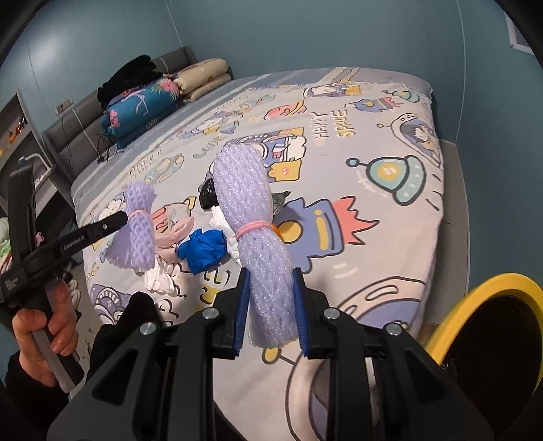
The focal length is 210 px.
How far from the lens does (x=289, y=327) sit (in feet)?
0.33

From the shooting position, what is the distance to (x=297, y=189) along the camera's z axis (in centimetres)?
39.1

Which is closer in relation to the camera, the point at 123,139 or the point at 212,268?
the point at 212,268

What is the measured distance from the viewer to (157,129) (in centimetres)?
115.0

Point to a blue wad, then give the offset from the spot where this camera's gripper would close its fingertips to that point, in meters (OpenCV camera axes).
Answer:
[204, 249], offset (-0.104, 0.008, 0.176)

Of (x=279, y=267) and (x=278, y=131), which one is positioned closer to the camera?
(x=279, y=267)

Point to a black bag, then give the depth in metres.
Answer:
(207, 197), 0.404 metres

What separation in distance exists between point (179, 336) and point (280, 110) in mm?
789

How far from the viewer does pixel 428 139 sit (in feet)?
1.36

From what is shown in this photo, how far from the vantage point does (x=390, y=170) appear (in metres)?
0.36

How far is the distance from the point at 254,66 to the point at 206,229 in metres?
1.88

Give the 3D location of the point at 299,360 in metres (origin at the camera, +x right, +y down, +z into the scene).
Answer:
(0.031, 0.157, 0.194)

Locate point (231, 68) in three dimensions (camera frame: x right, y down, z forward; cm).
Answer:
(-40.6, -154.9, 168.8)

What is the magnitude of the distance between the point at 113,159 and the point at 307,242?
4.811 feet

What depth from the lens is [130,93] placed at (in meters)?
1.07

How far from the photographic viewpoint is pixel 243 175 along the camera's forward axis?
0.14 metres

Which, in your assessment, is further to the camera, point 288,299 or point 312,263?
point 312,263

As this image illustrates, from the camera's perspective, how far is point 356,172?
1.229 ft

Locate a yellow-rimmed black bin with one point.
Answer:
(492, 326)

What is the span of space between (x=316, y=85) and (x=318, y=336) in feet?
3.56
